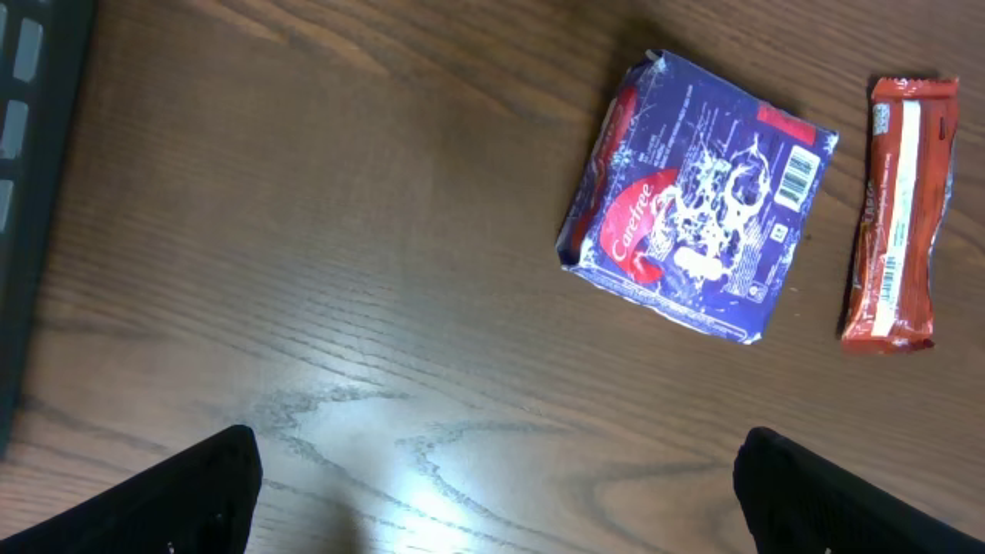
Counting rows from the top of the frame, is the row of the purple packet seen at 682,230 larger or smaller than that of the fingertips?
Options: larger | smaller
smaller
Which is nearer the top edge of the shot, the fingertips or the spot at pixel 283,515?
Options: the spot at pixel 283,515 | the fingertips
the fingertips
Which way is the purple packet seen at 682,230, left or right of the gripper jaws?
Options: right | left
right
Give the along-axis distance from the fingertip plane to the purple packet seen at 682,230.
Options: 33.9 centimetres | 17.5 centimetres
17.5 centimetres
